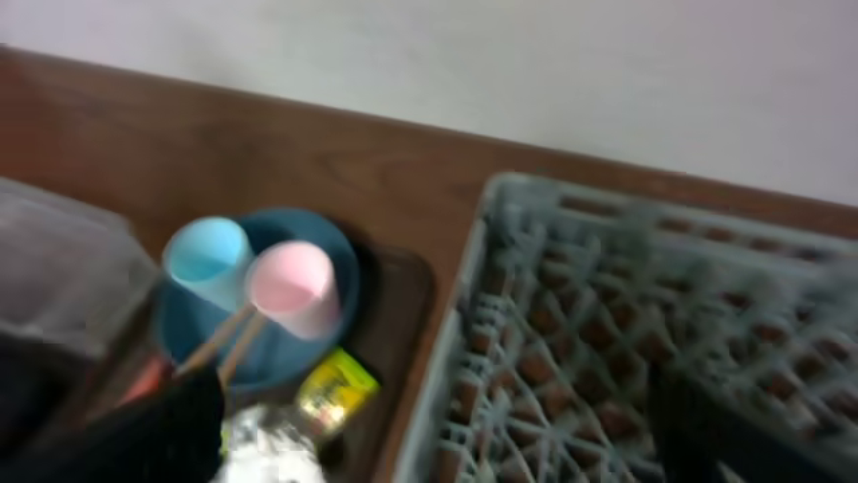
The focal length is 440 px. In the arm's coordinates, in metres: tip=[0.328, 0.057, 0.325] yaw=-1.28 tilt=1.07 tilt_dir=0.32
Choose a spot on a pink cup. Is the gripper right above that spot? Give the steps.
Pink cup: at (292, 295)
Where the gripper would land: below the picture
Gap right in the picture: about -0.144 m
Gap up in the picture: about 0.179 m
Picture right, in the arm's axes = (cos(yaw), sin(yaw)) = (cos(-1.28), sin(-1.28)) = (0.287, -0.958)
Picture up, in the arm's axes = (-sin(yaw), cos(yaw)) = (0.958, 0.287)
Move = gap right * picture right + gap up * picture up = -0.144 * (0.287, -0.958) + 0.179 * (0.958, 0.287) = (0.130, 0.189) m
Goal = tip + move = (0.328, 0.057) + (0.130, 0.189) = (0.458, 0.246) m
Length of the move = sqrt(0.130^2 + 0.189^2) = 0.229 m
Lined up (within 0.02 m)? 0.229 >= 0.02, so no
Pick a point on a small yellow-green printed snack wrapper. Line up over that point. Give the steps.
Small yellow-green printed snack wrapper: at (338, 388)
Where the gripper would land: below the picture
Gap right in the picture: about -0.102 m
Gap up in the picture: about 0.107 m
Picture right, in the arm's axes = (cos(yaw), sin(yaw)) = (cos(-1.28), sin(-1.28)) = (0.287, -0.958)
Picture up, in the arm's axes = (-sin(yaw), cos(yaw)) = (0.958, 0.287)
Move = gap right * picture right + gap up * picture up = -0.102 * (0.287, -0.958) + 0.107 * (0.958, 0.287) = (0.073, 0.128) m
Goal = tip + move = (0.328, 0.057) + (0.073, 0.128) = (0.401, 0.185) m
Length of the move = sqrt(0.073^2 + 0.128^2) = 0.147 m
Lined up before the move (within 0.02 m)? 0.147 >= 0.02, so no
